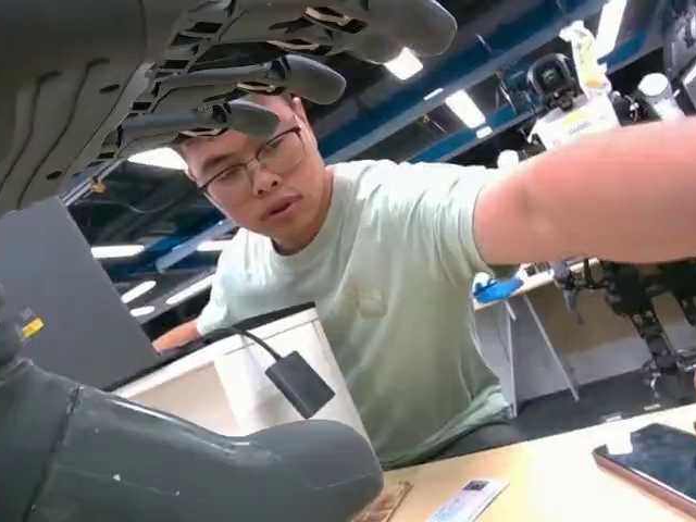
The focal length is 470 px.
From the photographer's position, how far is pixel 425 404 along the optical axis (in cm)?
69.1

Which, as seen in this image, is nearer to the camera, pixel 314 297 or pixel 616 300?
pixel 314 297

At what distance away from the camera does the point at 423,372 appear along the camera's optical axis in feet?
2.211

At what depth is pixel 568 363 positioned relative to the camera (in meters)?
3.123

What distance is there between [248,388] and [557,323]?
2.988 m

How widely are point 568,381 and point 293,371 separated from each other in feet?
10.177

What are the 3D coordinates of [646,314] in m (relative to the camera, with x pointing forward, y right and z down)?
(2.118, 1.344, 0.243)

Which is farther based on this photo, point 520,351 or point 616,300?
point 520,351

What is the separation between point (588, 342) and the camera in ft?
9.981

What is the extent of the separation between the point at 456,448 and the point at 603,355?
277.8 cm

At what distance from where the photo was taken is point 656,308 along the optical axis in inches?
84.05

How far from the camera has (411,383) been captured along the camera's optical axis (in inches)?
26.67

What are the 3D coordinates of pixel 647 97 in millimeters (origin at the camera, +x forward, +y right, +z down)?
(2043, 1294, -708)

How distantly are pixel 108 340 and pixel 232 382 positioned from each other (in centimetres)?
16.3

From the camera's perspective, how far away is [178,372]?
55.3cm

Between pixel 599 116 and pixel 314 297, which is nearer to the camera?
pixel 314 297

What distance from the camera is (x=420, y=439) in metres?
0.707
